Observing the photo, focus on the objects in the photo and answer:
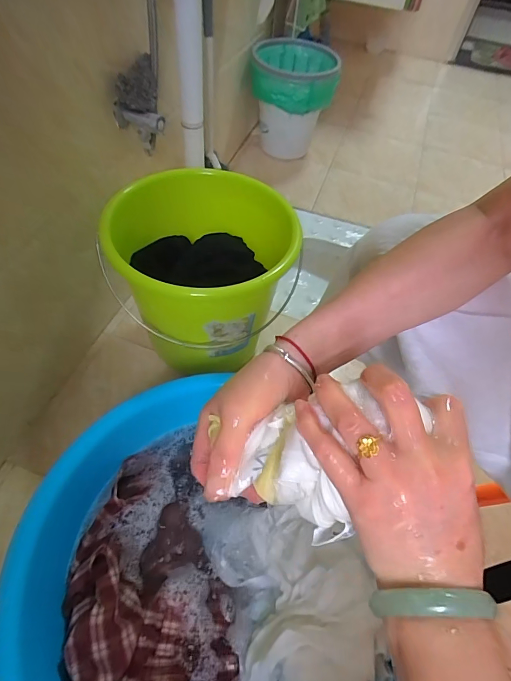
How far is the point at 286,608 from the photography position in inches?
17.85

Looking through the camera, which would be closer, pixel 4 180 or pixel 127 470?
pixel 4 180

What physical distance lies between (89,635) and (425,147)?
1685mm

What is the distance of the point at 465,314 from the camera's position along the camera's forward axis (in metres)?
0.354

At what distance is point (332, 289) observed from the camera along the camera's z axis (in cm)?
51.3

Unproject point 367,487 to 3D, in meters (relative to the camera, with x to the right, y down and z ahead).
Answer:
(0.062, 0.081, 0.202)

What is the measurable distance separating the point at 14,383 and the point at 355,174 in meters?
1.163

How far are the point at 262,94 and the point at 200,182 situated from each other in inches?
21.97

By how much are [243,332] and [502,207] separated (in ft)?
1.369

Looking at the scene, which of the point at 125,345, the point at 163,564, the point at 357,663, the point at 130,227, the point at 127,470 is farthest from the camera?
the point at 125,345

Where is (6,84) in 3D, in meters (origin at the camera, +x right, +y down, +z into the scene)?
(-0.296, -0.305, 0.437)

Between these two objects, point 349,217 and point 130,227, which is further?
point 349,217

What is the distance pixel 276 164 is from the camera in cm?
117.6

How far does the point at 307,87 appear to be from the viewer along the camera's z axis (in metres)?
1.030

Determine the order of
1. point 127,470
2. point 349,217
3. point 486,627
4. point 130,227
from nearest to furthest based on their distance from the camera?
point 486,627
point 127,470
point 130,227
point 349,217

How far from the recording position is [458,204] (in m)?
1.262

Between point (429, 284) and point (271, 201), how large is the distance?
17.88 inches

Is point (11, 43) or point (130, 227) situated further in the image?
point (130, 227)

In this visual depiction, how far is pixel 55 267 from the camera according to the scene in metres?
0.604

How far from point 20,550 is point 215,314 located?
389mm

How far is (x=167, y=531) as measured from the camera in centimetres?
53.0

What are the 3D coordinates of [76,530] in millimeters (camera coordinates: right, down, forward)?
(-250, 265, 512)

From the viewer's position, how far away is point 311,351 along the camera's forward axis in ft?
0.984
